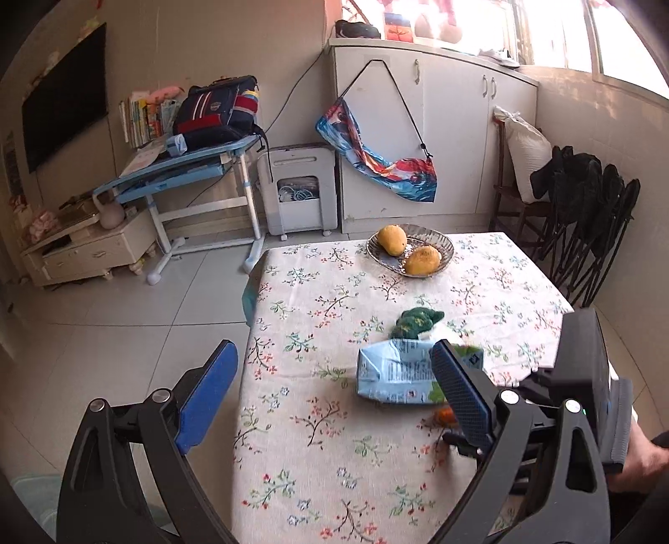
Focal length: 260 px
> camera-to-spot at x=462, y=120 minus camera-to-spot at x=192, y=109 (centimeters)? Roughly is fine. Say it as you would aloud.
twenty-seven centimetres
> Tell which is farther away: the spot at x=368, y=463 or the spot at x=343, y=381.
the spot at x=343, y=381
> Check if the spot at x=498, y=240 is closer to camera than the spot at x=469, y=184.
yes
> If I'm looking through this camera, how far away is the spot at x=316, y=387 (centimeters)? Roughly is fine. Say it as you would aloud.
twenty-five centimetres
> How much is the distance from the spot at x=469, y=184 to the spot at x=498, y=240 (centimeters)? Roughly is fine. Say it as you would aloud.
ninety-seven centimetres
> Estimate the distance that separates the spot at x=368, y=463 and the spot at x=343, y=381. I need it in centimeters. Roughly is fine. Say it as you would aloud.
nine centimetres
